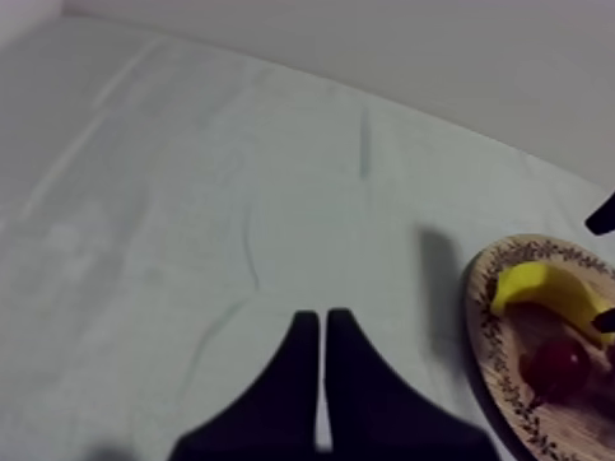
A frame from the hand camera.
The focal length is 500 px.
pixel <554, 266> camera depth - 40.5 centimeters
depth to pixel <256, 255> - 38.5 centimeters
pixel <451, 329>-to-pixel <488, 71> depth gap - 22.8 centimeters
